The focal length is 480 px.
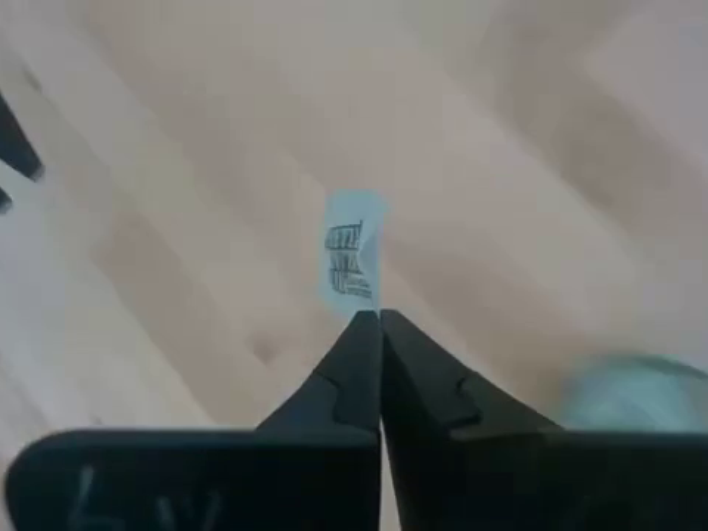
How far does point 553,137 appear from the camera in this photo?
244 millimetres

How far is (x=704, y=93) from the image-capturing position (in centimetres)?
23.4

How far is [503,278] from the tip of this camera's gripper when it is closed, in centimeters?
15.3

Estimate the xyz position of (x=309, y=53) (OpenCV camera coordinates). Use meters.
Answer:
(-0.026, -0.120, 0.269)

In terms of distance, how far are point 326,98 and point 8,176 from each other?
220 mm

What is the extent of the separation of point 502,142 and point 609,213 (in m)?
0.06

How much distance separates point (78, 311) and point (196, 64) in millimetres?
169

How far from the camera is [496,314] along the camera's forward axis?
244 millimetres

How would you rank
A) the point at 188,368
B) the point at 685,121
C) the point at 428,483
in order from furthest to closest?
the point at 188,368 > the point at 685,121 > the point at 428,483

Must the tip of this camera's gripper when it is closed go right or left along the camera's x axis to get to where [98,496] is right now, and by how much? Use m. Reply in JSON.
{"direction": "left", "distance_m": 0.022}

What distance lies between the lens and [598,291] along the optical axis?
9.32 inches

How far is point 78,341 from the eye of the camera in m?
0.29

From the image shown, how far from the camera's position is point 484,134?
25.0cm

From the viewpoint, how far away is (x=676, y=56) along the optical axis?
0.24 m

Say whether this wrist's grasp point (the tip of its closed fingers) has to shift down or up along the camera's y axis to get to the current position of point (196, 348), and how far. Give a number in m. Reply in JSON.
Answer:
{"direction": "down", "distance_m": 0.030}

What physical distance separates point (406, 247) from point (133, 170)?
0.17m

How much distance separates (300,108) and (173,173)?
0.09 m

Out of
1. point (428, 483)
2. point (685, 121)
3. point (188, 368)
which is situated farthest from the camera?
point (188, 368)

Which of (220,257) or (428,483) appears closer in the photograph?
(428,483)

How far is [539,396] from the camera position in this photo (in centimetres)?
23.9

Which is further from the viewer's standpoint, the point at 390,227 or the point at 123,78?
the point at 123,78

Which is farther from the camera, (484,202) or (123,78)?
(123,78)

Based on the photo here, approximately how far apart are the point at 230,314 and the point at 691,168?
24.2 centimetres

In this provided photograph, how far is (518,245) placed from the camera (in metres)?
0.24

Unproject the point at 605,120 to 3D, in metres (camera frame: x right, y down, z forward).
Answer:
(0.122, -0.071, 0.240)

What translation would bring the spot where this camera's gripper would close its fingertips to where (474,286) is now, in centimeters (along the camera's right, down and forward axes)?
(5.7, -0.8, 13.7)

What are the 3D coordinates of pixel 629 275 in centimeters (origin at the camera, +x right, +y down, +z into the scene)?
(13.0, 0.5, 23.5)
